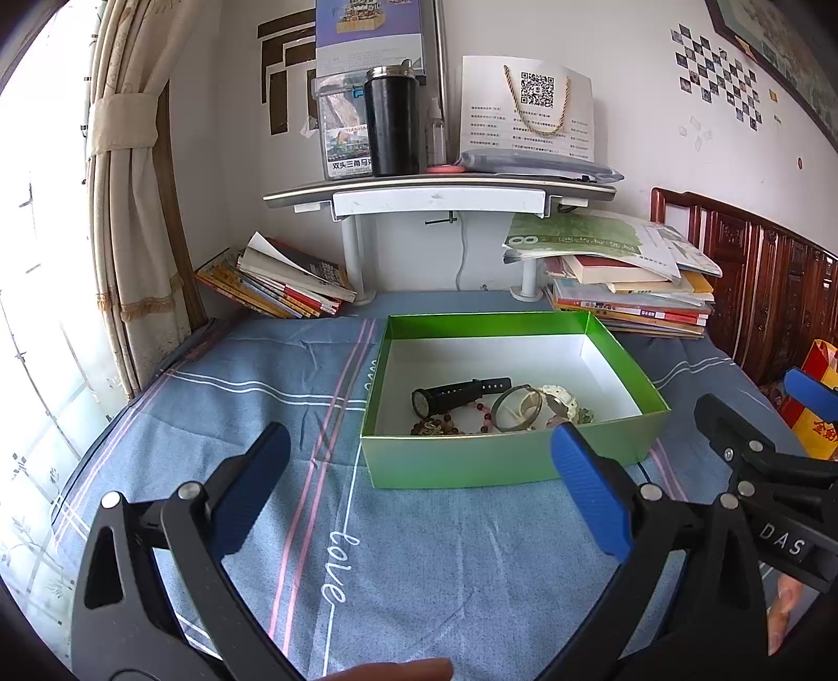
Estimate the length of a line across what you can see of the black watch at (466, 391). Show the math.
Real size ≈ 11.5 cm
Edge pixels: (413, 406), (510, 380)
Size in pixels = √((510 − 413)² + (406 − 380)²) = 100 px
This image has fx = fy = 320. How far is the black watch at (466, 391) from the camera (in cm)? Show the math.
Distance from the camera = focal length × real size / size in pixels = 320 × 11.5 / 100 = 36.8 cm
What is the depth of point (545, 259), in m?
0.495
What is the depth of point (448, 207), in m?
0.338
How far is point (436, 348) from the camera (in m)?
0.420
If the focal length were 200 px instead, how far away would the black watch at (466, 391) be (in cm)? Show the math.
Distance from the camera = focal length × real size / size in pixels = 200 × 11.5 / 100 = 23.0 cm
